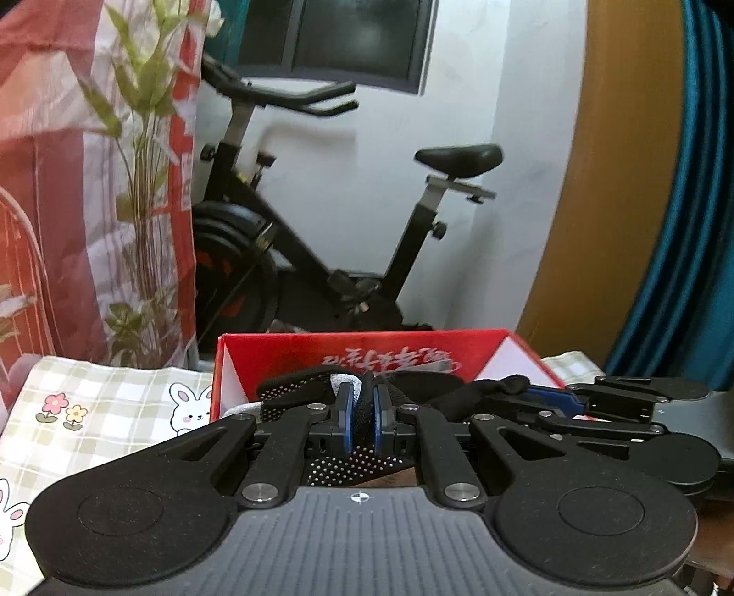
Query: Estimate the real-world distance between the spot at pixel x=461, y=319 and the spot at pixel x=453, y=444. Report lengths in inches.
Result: 48.4
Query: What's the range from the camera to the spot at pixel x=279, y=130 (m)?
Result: 1.056
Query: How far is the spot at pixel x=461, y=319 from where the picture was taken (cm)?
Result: 125.7
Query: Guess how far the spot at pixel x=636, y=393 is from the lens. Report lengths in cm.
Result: 14.8
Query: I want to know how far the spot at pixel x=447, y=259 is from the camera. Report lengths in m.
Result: 1.281
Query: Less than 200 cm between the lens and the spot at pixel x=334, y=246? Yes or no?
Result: yes
